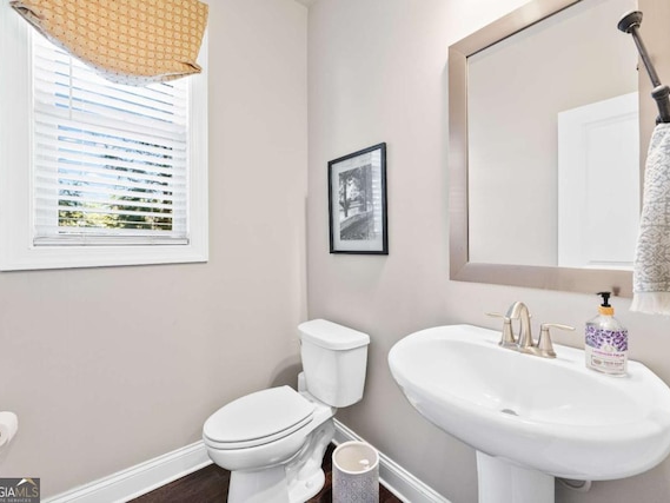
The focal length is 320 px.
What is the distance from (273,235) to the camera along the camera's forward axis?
189 cm

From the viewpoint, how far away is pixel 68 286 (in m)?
1.36

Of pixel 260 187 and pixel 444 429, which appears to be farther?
pixel 260 187

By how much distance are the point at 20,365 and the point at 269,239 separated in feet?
3.80

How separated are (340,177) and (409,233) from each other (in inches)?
22.0

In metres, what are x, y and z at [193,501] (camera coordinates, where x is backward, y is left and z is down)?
(-1.42, 0.63, 1.11)

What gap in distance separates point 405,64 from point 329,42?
2.21 feet

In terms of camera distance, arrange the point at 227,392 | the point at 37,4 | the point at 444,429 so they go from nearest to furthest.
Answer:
the point at 444,429 < the point at 37,4 < the point at 227,392

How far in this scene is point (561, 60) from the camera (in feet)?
3.07

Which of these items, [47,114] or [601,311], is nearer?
[601,311]

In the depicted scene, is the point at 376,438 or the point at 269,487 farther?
the point at 376,438

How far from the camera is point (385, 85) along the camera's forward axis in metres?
1.46

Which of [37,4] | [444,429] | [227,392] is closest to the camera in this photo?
[444,429]

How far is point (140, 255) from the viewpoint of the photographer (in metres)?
1.50

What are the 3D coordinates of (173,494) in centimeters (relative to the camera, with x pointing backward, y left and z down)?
(-147, 74, 111)

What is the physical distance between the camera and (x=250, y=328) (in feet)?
5.91

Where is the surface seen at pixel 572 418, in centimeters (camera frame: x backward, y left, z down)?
(-76, -58, 41)

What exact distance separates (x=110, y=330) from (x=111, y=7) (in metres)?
1.39

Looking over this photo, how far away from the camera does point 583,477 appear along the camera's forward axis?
56 cm

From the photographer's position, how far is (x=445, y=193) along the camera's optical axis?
1224mm

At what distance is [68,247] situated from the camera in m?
1.36

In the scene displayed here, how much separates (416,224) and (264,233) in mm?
914

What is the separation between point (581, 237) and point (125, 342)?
1.82 meters
